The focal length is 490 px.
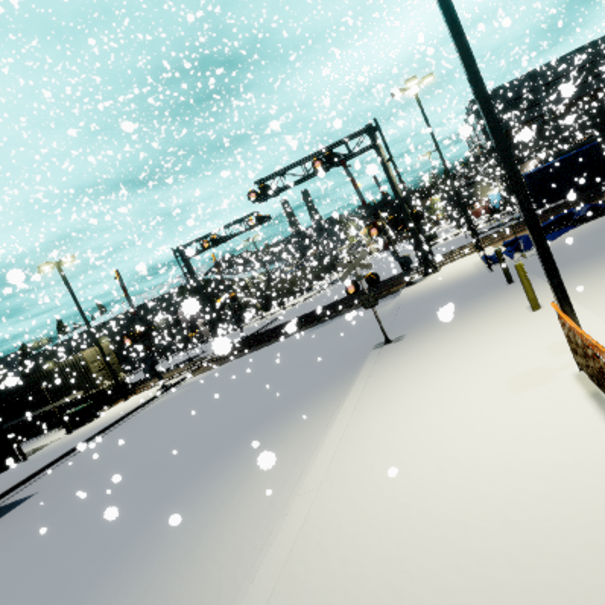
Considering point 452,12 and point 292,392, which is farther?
point 292,392

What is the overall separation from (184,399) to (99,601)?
17.0 metres

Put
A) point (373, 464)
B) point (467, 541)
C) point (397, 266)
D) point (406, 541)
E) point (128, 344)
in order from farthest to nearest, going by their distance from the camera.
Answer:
point (397, 266), point (128, 344), point (373, 464), point (406, 541), point (467, 541)

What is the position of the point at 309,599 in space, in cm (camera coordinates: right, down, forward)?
(10, 289, 480)

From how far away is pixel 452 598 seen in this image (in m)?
3.86

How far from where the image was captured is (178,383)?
31745 millimetres

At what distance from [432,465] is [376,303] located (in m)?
8.40

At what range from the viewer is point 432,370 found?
9.89 metres

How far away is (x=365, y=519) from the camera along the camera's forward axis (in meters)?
5.67

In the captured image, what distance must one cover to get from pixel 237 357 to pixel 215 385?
23.4 ft

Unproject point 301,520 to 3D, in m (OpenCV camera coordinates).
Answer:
(0.03, 2.81, 6.37)

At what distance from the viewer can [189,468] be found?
40.6 ft

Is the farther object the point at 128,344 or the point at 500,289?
the point at 128,344

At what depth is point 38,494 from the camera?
1801 centimetres

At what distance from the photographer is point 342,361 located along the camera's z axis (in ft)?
53.3

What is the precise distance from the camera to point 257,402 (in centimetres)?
1620

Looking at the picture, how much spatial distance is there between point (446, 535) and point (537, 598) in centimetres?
127

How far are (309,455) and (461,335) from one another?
476 cm

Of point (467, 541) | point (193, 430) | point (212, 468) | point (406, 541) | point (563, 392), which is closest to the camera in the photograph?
point (467, 541)

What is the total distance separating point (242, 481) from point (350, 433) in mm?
2564

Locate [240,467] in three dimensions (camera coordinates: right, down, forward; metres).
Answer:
(-1.21, 3.48, 10.61)

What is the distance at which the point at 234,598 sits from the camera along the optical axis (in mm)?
5998
